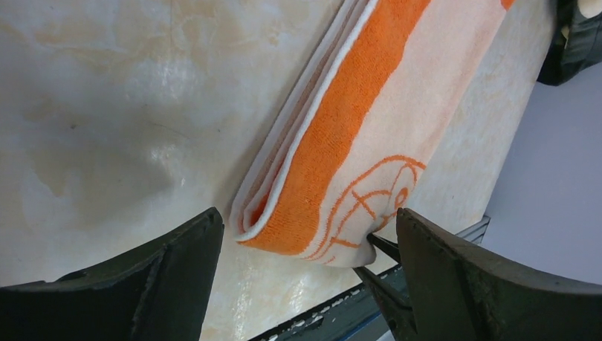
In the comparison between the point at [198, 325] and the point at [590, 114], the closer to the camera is the point at [198, 325].
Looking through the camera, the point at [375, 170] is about 27.2 centimeters away.
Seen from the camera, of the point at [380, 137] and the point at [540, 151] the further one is the point at [540, 151].
